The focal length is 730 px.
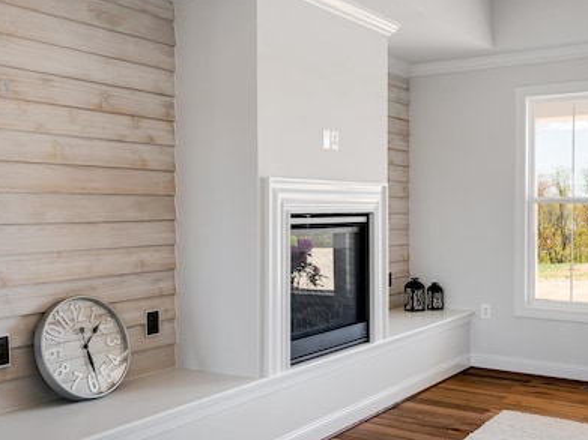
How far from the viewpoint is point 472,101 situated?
5.53 metres

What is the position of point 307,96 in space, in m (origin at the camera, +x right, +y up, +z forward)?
(0.07, 0.64, 3.81)

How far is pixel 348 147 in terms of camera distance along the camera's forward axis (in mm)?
4140

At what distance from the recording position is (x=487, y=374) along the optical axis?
209 inches

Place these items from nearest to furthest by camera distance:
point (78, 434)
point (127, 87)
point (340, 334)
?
point (78, 434), point (127, 87), point (340, 334)

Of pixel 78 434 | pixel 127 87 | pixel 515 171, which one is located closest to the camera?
pixel 78 434

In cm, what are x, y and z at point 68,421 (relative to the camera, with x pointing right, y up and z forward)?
(-86, -77, 287)

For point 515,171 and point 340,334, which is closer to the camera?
point 340,334

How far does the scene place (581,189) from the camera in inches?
203

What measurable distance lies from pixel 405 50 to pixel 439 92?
0.57 metres

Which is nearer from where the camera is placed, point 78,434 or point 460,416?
point 78,434

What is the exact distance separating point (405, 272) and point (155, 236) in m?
2.73

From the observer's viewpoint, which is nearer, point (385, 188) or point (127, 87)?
point (127, 87)

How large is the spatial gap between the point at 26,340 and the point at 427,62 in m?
3.79

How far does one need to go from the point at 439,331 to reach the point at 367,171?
145cm

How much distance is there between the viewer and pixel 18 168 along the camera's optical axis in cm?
304

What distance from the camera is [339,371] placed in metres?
4.03

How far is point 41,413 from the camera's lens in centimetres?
297

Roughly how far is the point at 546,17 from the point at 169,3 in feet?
8.83

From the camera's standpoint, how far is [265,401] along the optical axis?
138 inches

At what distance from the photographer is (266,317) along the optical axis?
139 inches

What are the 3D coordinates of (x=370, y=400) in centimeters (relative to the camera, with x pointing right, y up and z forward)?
(45, -106, 431)

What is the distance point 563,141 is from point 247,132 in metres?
2.80
